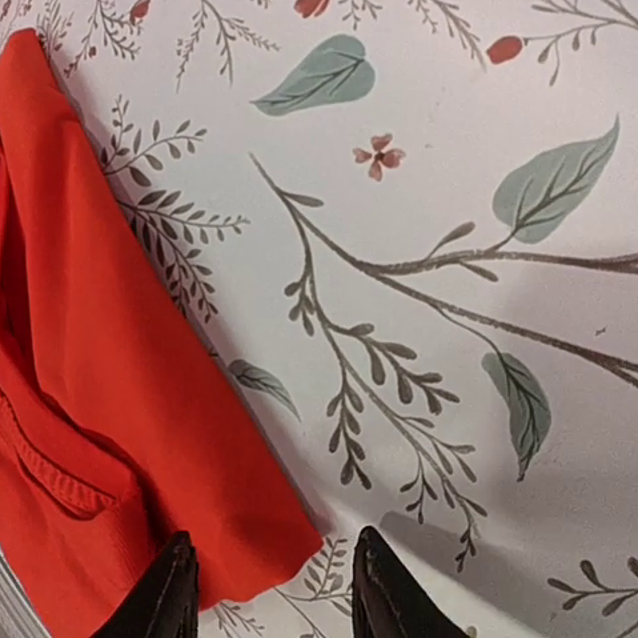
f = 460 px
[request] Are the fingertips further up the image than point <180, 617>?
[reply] Yes
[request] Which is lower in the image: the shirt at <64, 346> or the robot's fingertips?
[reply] The robot's fingertips
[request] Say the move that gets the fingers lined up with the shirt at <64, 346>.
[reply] Left: 0.069 meters; up: 0.017 meters
